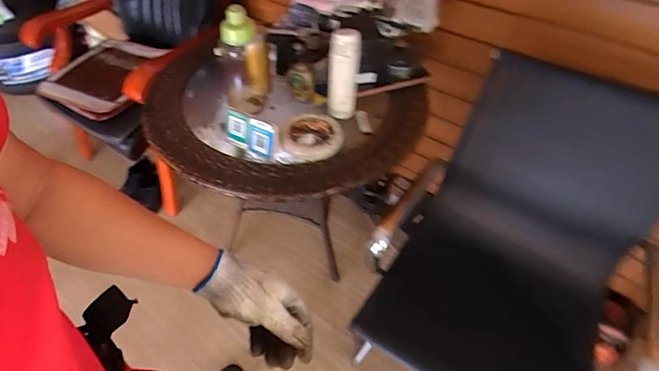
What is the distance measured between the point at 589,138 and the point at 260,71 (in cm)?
85.0

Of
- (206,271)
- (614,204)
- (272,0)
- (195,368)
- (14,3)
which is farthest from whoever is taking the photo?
(14,3)

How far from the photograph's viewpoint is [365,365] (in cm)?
136.4

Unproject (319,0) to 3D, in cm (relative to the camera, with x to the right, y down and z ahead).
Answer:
(-3.1, -53.8, 117.9)

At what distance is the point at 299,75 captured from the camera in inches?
41.79

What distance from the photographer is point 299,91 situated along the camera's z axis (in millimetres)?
1084

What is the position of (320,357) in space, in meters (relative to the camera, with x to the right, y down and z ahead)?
(-0.033, 0.574, 1.369)

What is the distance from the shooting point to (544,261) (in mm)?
1288

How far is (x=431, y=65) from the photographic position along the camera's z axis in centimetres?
131.1

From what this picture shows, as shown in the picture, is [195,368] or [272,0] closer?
[195,368]

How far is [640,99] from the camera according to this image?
3.195 ft

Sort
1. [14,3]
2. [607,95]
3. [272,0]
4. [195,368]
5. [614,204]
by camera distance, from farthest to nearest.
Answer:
[14,3]
[272,0]
[195,368]
[614,204]
[607,95]

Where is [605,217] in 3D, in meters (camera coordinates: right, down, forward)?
(0.730, 0.084, 1.155)

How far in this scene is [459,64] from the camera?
1295mm

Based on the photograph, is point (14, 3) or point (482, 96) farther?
point (14, 3)

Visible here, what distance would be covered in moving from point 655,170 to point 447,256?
0.530 metres

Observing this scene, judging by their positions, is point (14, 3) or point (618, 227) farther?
point (14, 3)

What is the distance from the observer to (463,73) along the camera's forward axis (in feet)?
4.341

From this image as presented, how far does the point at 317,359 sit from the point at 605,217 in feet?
3.092

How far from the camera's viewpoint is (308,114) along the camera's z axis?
3.424ft

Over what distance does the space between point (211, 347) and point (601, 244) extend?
1.207m

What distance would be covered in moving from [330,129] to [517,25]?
2.063 feet

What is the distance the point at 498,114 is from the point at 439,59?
0.258m
